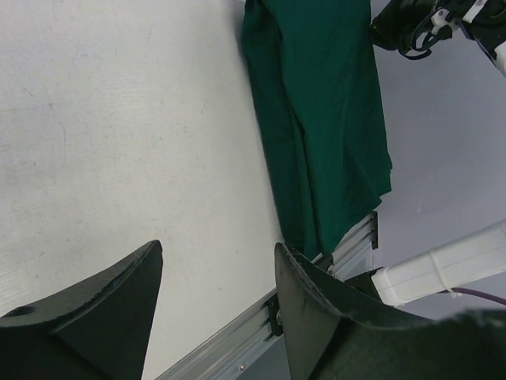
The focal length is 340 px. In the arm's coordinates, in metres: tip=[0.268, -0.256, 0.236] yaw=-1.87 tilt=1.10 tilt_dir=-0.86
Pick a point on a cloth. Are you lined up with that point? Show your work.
Cloth: at (307, 49)
Where the gripper would land if lowered straight down: (53, 221)
Gap right in the picture ≈ 0.275 m
Gap up in the picture ≈ 0.215 m
Picture right, in the arm's axes = (cos(yaw), sin(yaw)) = (cos(-1.87), sin(-1.87)) = (-0.295, -0.956)
Picture up, in the arm's axes = (-sin(yaw), cos(yaw)) = (0.956, -0.295)
Move = gap right · picture right + gap up · picture up = 0.275 · (-0.295, -0.956) + 0.215 · (0.956, -0.295) = (0.124, -0.326) m
Goal = tip + move = (0.268, -0.256) + (0.124, -0.326) = (0.392, -0.582) m
Distance to move = √(0.124² + (-0.326)²) = 0.349 m
Lined up (within 0.02 m)? 0.349 ≥ 0.02, so no
